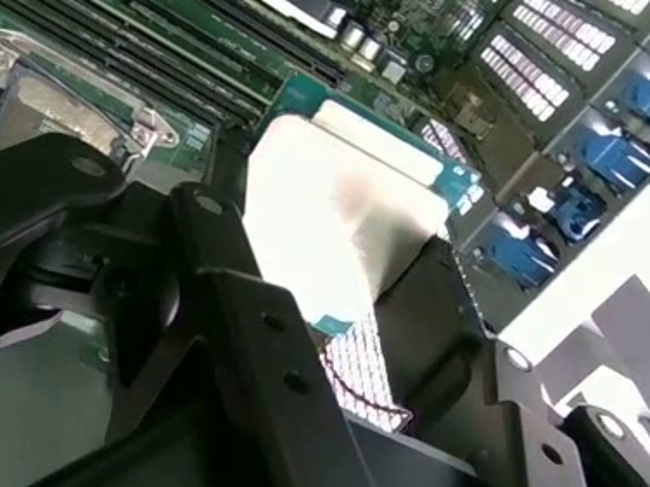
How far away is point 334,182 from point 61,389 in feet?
0.775

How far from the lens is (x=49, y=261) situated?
10.0cm

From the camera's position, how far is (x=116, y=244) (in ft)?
0.338

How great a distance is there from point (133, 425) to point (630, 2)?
20.2 centimetres

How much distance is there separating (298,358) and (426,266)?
0.227 ft

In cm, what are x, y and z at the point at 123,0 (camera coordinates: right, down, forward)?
(-8.7, -10.4, 28.9)

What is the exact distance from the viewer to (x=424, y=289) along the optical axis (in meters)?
0.146

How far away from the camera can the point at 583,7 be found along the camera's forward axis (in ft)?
0.809

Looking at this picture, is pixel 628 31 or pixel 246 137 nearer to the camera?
pixel 246 137

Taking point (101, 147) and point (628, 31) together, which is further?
point (101, 147)

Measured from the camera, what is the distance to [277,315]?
3.60 inches

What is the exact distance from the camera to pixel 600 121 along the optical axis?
8.40 inches

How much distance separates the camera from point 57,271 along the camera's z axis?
10.2 centimetres

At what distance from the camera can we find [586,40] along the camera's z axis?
232 millimetres

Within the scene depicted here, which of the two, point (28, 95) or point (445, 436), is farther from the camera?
point (28, 95)

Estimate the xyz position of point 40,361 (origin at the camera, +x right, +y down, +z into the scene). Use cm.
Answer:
(-14.2, 5.9, 32.7)

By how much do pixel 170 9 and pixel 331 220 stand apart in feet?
0.620

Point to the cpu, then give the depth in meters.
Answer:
(331, 209), 0.145 meters
